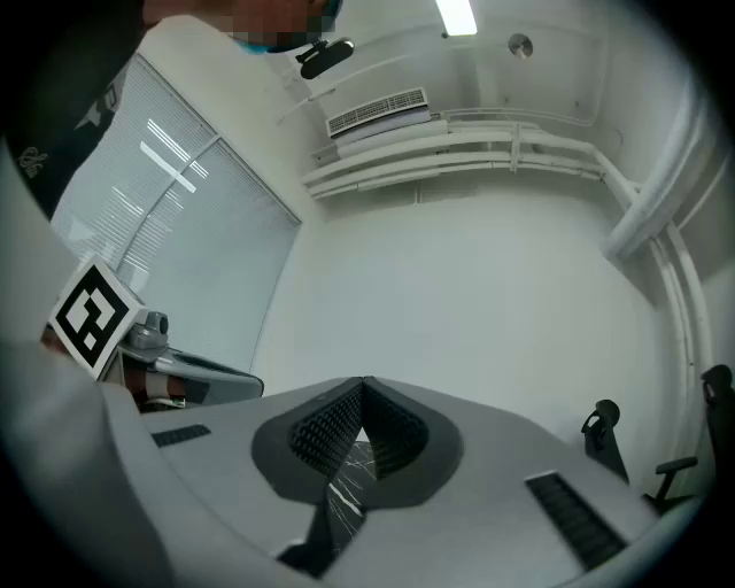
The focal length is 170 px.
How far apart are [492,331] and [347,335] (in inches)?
38.69

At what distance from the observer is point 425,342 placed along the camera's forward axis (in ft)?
3.461

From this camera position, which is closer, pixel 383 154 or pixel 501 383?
pixel 501 383

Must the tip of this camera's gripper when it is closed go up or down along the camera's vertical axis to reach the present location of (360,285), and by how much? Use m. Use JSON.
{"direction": "up", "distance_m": 0.108}

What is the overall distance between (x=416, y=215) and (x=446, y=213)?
27.2cm

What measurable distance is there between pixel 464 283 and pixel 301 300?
4.379ft

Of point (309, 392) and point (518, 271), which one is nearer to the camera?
point (309, 392)

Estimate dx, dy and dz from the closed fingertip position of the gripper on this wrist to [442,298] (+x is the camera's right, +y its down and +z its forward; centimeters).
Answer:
(52.5, -1.2, 101.7)

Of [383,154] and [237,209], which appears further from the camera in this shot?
[383,154]

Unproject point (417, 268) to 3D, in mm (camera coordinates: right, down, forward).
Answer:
(387, -183, 1285)

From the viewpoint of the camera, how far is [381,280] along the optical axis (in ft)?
4.446

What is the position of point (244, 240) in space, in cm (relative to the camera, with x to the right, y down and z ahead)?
(-94.4, -39.7, 114.5)

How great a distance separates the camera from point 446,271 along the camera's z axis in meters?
1.186

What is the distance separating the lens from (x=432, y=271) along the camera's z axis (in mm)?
1226

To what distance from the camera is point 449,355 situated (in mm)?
970

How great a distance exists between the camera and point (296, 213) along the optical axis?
1580 mm

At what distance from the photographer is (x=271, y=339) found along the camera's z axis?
4.191 ft

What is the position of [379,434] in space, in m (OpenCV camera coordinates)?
(0.007, 0.079, 0.080)

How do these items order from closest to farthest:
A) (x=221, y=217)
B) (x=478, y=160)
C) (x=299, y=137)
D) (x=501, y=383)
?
1. (x=501, y=383)
2. (x=221, y=217)
3. (x=478, y=160)
4. (x=299, y=137)

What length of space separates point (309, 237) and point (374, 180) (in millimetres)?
897

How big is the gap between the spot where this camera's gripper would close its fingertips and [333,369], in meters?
1.202

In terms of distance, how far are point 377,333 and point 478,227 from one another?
1161mm

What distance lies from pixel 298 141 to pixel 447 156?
1.570 meters

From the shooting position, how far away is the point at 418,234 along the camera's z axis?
140.4 centimetres

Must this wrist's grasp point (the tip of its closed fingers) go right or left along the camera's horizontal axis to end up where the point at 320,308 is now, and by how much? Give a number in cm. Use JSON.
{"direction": "left", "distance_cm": 38.0}

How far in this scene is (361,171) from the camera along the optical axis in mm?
1438

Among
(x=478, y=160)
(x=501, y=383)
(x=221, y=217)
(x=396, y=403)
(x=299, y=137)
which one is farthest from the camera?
(x=299, y=137)
